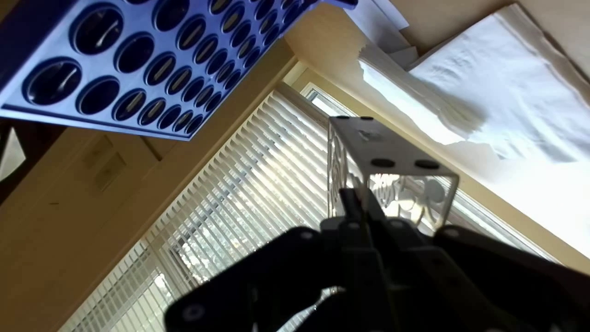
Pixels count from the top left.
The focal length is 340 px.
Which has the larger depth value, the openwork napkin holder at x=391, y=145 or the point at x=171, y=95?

the point at x=171, y=95

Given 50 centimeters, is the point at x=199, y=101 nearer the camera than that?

yes

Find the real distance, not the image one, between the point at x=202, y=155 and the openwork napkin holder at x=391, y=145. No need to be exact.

71 centimeters

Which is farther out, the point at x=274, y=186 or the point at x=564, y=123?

the point at x=274, y=186

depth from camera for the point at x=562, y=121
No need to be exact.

27 centimeters

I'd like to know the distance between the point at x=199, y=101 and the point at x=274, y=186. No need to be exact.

48 centimeters

